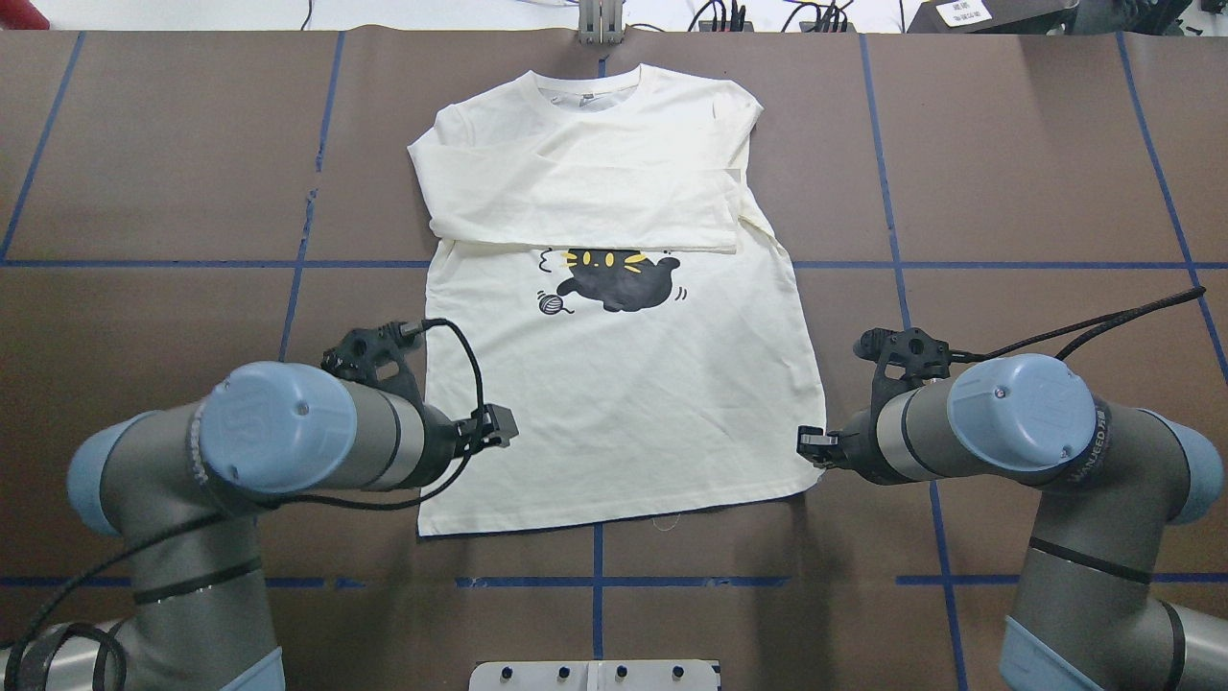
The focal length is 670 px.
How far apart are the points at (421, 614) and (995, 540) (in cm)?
66.2
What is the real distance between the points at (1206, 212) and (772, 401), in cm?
68.6
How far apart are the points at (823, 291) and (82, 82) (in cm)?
111.4
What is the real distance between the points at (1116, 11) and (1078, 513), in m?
1.102
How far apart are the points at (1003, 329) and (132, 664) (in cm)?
94.2
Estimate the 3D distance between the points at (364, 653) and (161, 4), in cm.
118.3
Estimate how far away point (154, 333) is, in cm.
85.5
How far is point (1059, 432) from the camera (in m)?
0.425
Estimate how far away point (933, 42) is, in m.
1.037
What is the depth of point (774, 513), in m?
0.788
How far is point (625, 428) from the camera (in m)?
0.819
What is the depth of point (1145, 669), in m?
0.442
